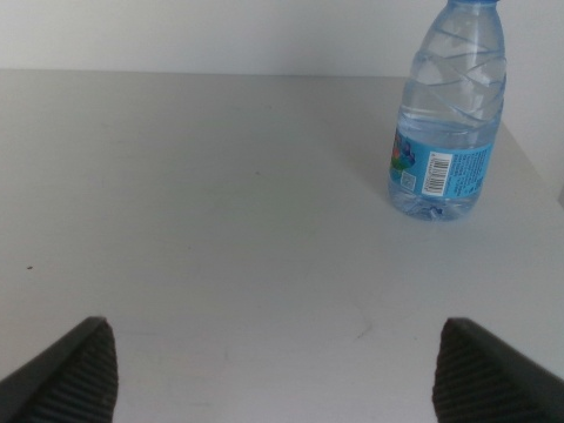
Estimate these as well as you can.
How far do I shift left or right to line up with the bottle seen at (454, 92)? For the bottle seen at (454, 92): 117 mm right.
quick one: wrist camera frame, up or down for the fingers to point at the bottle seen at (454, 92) Up in the wrist-cam view.
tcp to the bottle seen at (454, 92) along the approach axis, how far The bottle seen at (454, 92) is 235 mm ahead.
